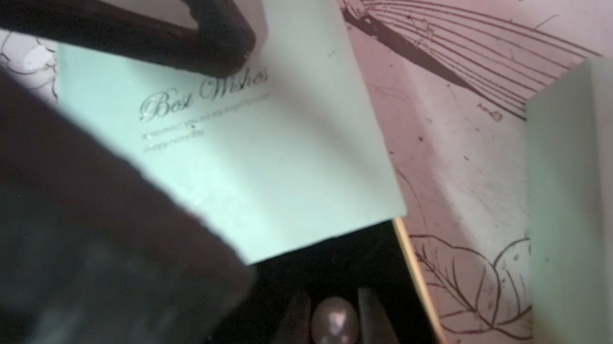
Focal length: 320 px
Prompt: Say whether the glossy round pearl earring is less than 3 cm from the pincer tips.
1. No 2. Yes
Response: 2

